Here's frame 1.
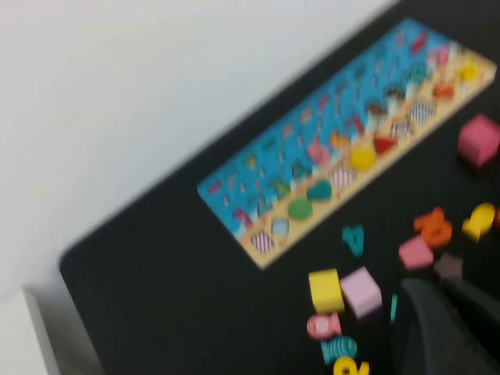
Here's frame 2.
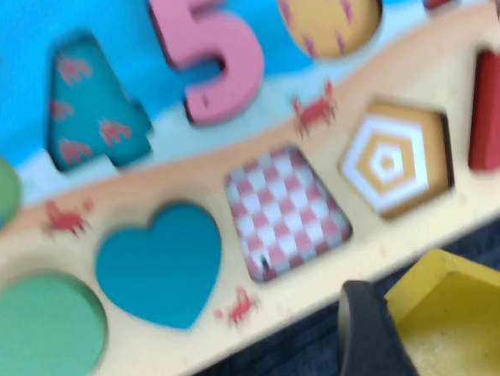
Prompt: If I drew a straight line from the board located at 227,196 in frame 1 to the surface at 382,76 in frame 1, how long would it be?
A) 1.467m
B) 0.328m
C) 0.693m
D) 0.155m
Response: B

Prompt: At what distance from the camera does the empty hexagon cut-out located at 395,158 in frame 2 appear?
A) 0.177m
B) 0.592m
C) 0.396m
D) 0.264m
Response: A

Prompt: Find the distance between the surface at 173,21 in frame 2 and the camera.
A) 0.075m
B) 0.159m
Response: B

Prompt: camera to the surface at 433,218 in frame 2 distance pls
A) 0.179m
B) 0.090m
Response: A

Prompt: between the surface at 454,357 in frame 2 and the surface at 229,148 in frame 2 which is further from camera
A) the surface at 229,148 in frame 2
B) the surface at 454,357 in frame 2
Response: A

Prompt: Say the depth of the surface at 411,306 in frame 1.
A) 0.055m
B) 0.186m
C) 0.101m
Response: C

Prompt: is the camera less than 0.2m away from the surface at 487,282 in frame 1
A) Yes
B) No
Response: B

